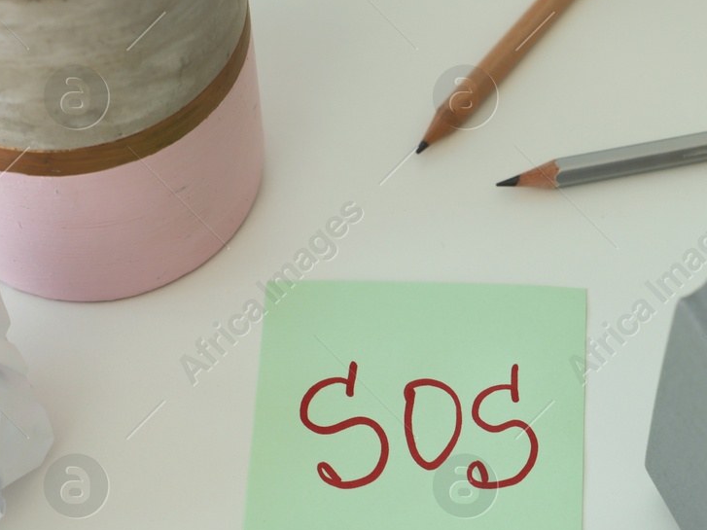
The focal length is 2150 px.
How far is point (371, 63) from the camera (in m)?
0.523
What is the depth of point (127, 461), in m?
0.463
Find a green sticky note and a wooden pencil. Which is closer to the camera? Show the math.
Green sticky note: pixel (418, 427), depth ≈ 47.3 cm
Wooden pencil: pixel (536, 17), depth ≈ 52.8 cm
Depths: 47.3 < 52.8
Closer: green sticky note
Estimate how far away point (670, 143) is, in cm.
51.2
